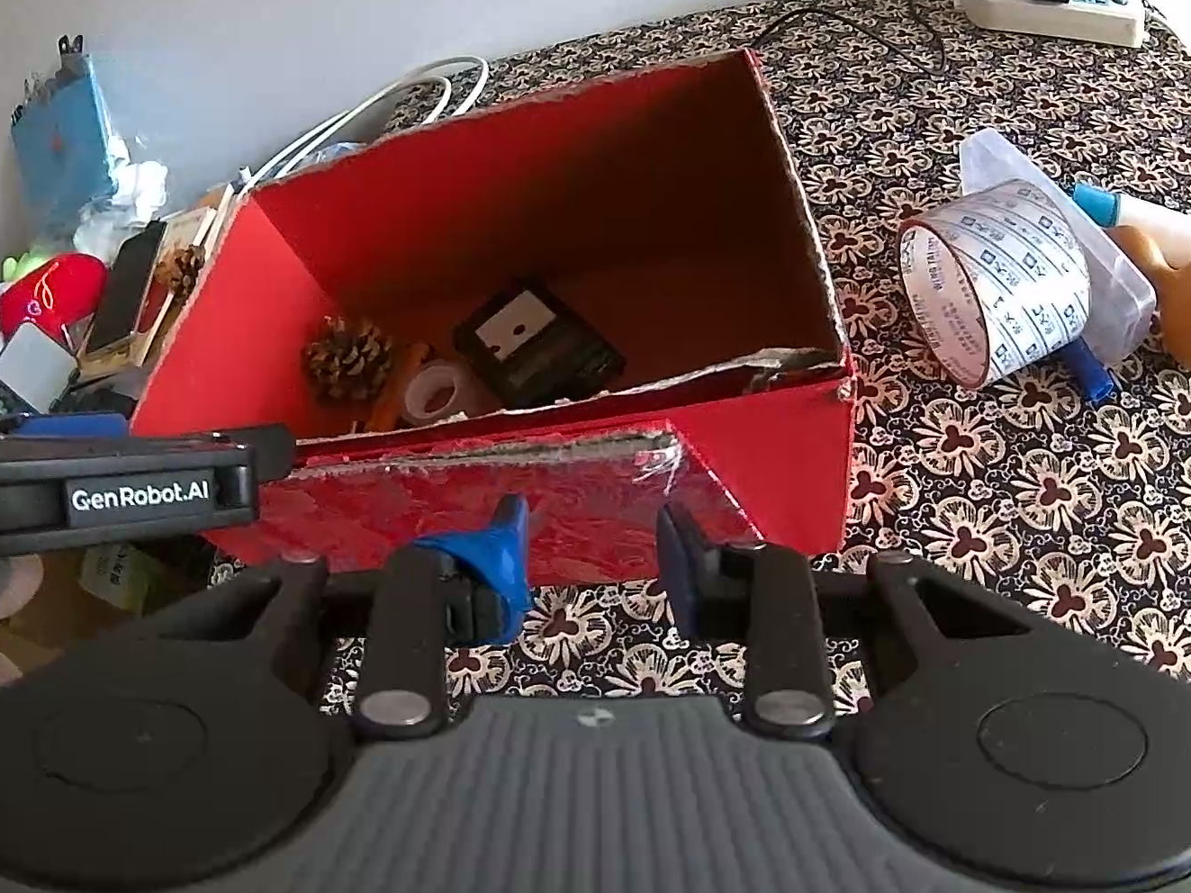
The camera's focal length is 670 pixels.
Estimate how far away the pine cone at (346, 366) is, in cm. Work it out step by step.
True span ≈ 4.7 cm
Opposite edges: (344, 400), (350, 322)
Span in the image = √((350 − 344)² + (400 − 322)²) = 78 px
Depth = focal length × true span / span in the image = 670 × 4.7 / 78 = 40.4 cm
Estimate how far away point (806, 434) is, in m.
0.188
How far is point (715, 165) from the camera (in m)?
0.335
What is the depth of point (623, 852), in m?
0.039
